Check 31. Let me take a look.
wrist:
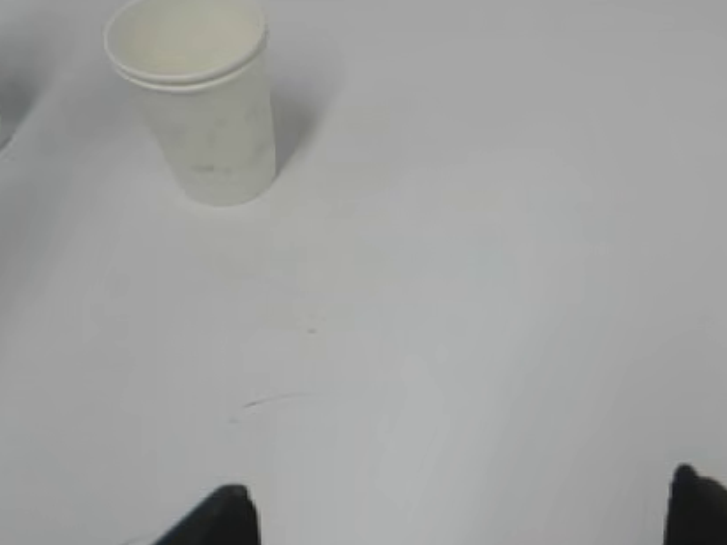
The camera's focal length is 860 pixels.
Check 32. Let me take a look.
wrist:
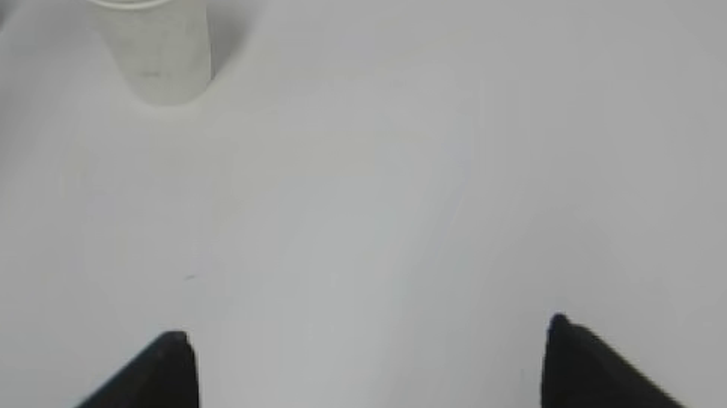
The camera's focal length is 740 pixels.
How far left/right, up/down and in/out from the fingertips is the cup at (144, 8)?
0.11 meters to the left / 0.01 meters up / 0.31 meters forward
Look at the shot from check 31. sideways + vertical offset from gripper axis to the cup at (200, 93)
0.11 meters to the left / 0.02 meters up
